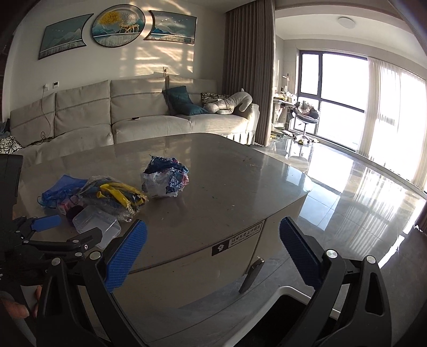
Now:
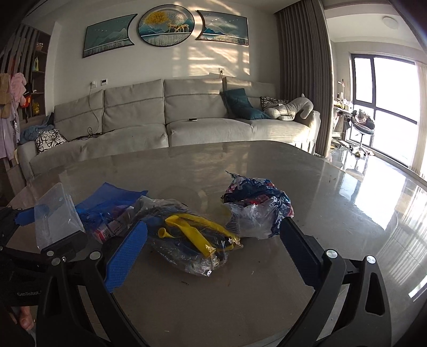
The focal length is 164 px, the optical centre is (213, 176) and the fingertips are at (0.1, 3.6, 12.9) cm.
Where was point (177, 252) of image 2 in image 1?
[109, 206]
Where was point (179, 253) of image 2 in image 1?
[110, 207]
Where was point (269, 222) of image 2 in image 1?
[165, 183]
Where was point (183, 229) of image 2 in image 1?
[111, 191]
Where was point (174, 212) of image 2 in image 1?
[105, 182]
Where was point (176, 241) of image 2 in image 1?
[107, 199]
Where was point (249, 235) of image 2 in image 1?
[154, 193]
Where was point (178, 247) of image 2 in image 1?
[109, 203]
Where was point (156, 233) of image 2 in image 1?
[96, 196]
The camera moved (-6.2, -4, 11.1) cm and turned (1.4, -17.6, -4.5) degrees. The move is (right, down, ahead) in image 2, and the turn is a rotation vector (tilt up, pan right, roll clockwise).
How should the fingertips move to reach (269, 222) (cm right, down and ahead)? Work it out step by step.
Match in image 1: (165, 183)
Lens distortion: too large to triangulate
Depth by eye ≈ 18.4 cm
Right of the camera ≈ 6.7 cm
Down from the camera ≈ 5.6 cm
From the fingertips = (right, down, depth) - fingertips = (6.7, 5.6, 18.4) - (0.1, 3.6, 12.9) = (6.6, 2.0, 5.5) cm
Between the fingers? no
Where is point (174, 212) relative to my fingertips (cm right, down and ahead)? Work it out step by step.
Match in image 1: (105, 182)
Lens distortion: too large to triangulate
Depth by eye ≈ 20.0 cm
Right of the camera ≈ -5.0 cm
Down from the camera ≈ 4.6 cm
From the fingertips = (right, down, depth) - fingertips = (-5.0, 4.6, 20.0) - (0.1, 3.6, 12.9) = (-5.1, 1.0, 7.1) cm
Between the fingers? no
